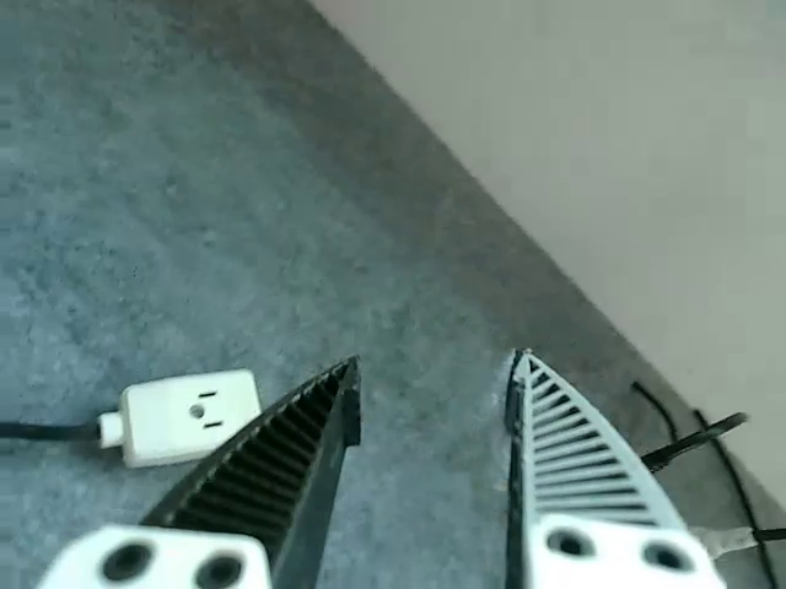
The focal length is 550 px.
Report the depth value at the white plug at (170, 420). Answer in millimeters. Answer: About 206mm.
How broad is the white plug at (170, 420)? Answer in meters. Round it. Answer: About 0.03m.
